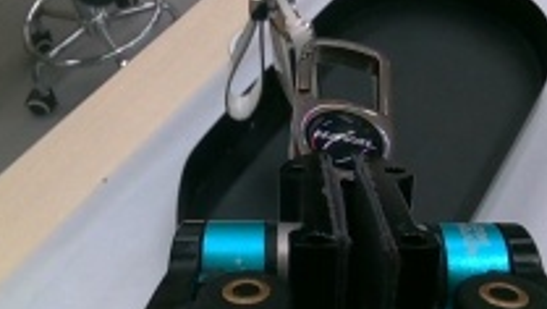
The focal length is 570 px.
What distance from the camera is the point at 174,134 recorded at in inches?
14.92

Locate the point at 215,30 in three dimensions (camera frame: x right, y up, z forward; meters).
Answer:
(-0.046, 0.100, 0.464)

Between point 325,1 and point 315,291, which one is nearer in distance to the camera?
point 315,291

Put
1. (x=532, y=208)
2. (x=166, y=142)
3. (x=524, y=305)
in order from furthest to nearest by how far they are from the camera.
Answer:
(x=166, y=142), (x=532, y=208), (x=524, y=305)

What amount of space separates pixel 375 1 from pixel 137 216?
0.763 feet

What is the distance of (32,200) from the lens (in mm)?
376

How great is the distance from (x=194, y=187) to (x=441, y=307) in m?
0.25

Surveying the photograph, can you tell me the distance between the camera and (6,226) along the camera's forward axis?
366mm

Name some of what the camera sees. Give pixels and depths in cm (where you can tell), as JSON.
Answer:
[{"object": "keychain", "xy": [346, 124], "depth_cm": 14.5}, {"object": "metal clips", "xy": [263, 32]}, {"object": "tray", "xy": [464, 58], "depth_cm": 39.0}]

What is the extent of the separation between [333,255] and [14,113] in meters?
1.32

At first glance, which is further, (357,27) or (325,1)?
(325,1)

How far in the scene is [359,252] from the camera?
0.296 ft

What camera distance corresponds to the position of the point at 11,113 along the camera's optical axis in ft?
4.13

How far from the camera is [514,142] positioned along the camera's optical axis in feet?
1.06

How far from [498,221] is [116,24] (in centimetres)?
116.5

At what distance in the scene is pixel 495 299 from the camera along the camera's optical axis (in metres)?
0.07

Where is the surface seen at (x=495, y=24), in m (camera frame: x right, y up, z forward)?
(0.157, 0.091, 0.400)

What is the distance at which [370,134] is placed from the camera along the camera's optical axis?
0.14 m
